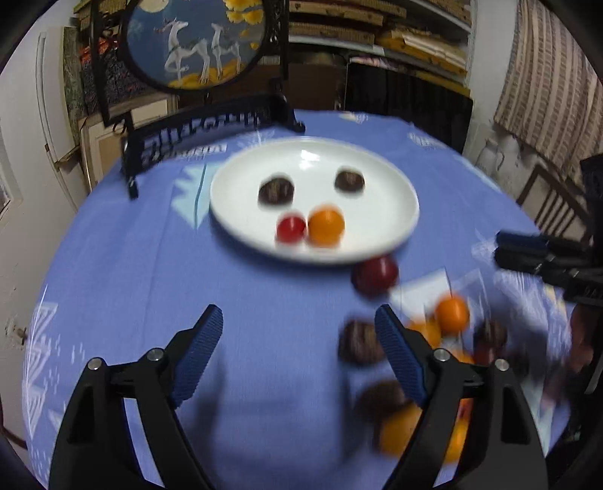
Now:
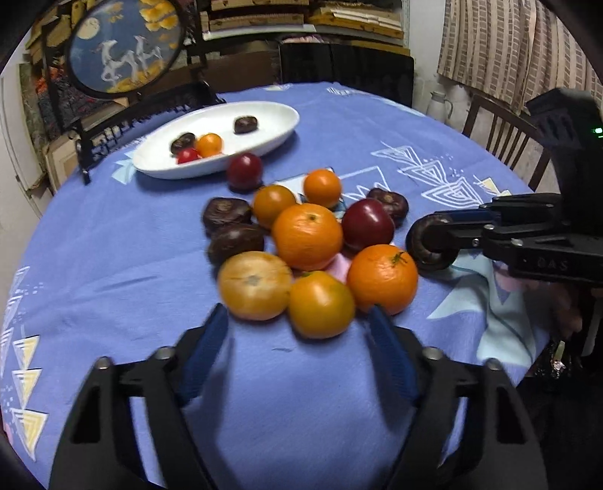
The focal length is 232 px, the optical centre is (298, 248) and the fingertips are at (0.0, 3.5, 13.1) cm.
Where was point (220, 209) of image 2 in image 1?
[365, 339]
